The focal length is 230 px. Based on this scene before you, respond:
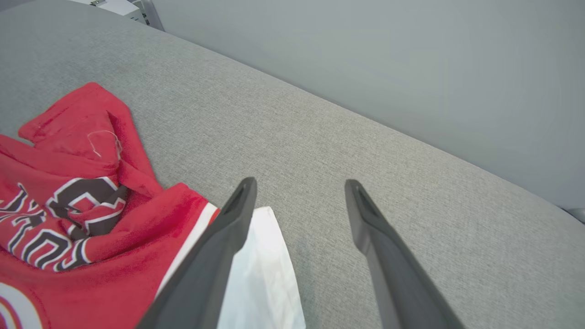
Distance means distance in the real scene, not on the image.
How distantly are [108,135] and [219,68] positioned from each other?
176mm

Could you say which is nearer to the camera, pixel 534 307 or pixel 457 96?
pixel 534 307

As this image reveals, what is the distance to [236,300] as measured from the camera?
18.2 centimetres

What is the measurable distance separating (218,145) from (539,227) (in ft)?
1.266

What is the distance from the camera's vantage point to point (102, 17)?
0.367 metres

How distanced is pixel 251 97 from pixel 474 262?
31.2cm

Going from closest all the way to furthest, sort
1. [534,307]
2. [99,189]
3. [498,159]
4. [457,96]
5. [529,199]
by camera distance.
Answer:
[99,189] → [534,307] → [529,199] → [457,96] → [498,159]

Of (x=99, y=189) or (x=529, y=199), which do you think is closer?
(x=99, y=189)

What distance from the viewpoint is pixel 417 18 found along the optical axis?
12.70 inches

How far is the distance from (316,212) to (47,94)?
1.174 feet

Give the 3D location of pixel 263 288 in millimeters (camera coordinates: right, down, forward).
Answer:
(-24, 105, 189)

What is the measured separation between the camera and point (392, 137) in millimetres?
298

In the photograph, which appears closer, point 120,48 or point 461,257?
point 461,257

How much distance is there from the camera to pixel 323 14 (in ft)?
1.289

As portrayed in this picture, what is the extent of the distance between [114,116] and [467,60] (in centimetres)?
47.8

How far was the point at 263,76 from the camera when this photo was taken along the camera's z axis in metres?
0.328

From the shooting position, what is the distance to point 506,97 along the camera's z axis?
33.6 centimetres

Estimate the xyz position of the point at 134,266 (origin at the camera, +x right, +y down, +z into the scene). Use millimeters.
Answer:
(-123, 81, 173)

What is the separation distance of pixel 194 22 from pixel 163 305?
718 millimetres

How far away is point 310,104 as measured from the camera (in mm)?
311

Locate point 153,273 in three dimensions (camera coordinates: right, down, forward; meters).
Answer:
(-0.109, 0.086, 0.174)

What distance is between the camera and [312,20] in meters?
0.412

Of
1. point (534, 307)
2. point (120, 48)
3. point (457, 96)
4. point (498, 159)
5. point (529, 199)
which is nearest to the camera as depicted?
point (534, 307)
